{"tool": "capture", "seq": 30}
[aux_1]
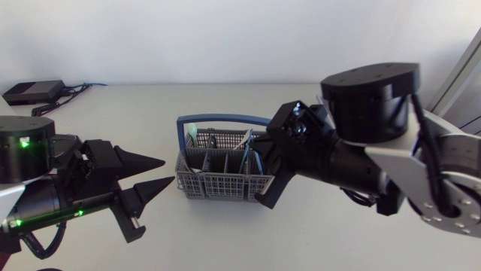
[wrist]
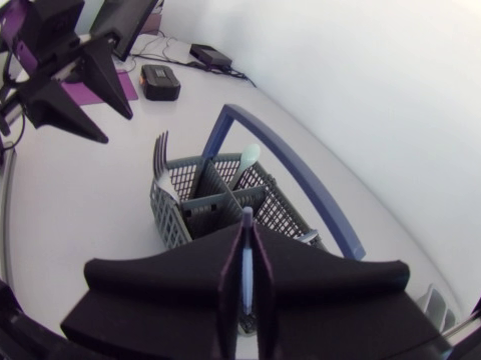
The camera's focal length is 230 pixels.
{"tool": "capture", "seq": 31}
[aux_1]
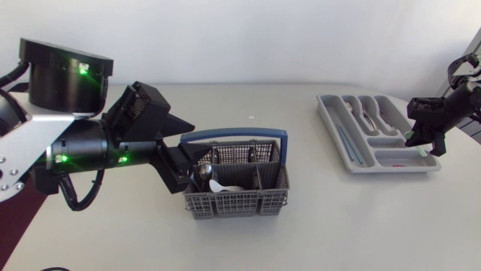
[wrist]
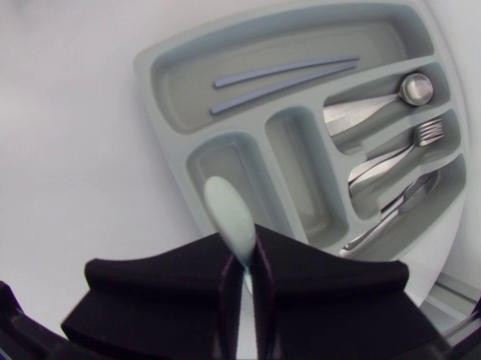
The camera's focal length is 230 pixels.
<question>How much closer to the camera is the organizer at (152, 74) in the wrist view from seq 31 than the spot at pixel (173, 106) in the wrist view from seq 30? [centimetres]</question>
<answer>44.8cm.</answer>
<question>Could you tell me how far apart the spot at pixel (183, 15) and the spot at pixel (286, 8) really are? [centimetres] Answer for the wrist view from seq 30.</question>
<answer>104.1cm.</answer>
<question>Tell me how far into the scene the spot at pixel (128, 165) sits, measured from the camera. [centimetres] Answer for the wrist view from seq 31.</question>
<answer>19.0cm.</answer>
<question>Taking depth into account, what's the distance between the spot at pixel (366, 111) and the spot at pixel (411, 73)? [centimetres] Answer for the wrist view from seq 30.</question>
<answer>20.1cm.</answer>
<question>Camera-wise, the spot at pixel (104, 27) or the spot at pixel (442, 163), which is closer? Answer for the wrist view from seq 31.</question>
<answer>The spot at pixel (104, 27).</answer>
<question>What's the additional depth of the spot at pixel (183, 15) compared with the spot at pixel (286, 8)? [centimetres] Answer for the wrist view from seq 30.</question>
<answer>63.1cm.</answer>
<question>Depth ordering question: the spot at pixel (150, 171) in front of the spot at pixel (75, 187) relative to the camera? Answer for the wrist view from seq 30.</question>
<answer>No.</answer>
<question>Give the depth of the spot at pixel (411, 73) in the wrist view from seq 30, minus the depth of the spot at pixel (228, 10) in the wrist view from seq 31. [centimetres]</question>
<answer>28.3cm.</answer>
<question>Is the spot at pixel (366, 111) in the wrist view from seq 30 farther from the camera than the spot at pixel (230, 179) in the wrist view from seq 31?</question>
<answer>Yes.</answer>
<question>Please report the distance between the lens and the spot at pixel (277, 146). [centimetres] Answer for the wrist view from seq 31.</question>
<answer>20.2cm.</answer>
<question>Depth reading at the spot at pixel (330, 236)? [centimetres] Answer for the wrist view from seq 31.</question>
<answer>19.4cm.</answer>
